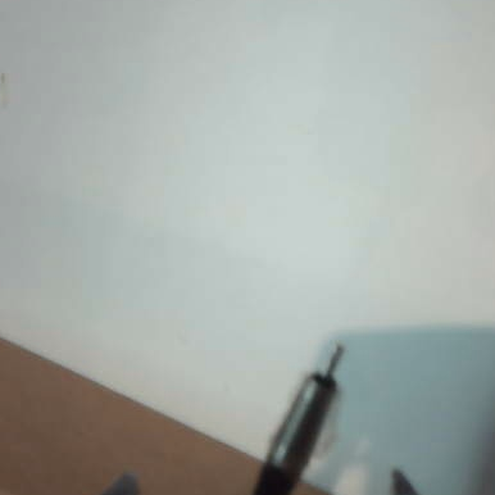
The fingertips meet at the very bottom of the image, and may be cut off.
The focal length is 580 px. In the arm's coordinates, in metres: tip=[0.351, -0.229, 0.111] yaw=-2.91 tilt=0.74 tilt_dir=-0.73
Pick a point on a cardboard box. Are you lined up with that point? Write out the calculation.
Cardboard box: pixel (13, 440)
Spot straight below the gripper: (419, 414)
Offset right in the picture ≈ -0.095 m
Offset up in the picture ≈ -0.008 m
Picture right, in the arm's axes = (cos(yaw), sin(yaw)) = (cos(-2.91), sin(-2.91)) = (-0.973, -0.230)
Picture up, in the arm's axes = (-sin(yaw), cos(yaw)) = (0.230, -0.973)
Move = offset right * picture right + offset up * picture up = -0.095 * (-0.973, -0.230) + (-0.008) * (0.230, -0.973) = (0.091, 0.030) m
Goal = tip + move = (0.351, -0.229) + (0.091, 0.030) = (0.442, -0.199) m
Length of the move = sqrt(0.091^2 + 0.030^2) = 0.096 m
Lined up (within 0.02 m)? 0.096 >= 0.02, so no
